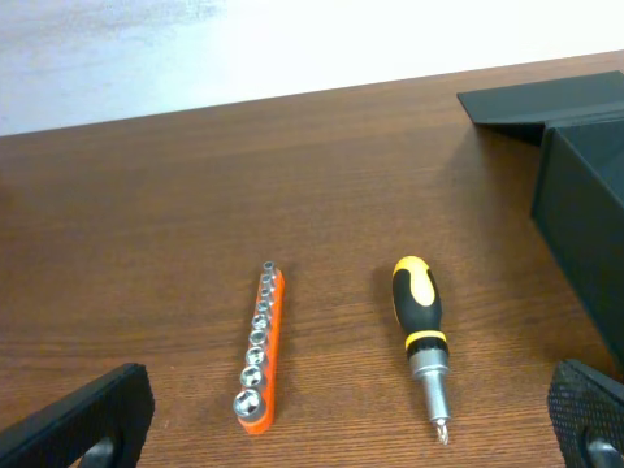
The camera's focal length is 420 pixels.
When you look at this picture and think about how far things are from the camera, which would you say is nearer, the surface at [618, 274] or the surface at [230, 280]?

surface at [618, 274]

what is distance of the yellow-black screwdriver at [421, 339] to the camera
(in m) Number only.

0.241

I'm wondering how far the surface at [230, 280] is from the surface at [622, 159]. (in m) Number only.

0.313

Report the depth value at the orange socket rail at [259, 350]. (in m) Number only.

0.263

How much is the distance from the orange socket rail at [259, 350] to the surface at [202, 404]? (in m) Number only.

0.049

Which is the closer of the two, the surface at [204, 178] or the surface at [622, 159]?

surface at [622, 159]

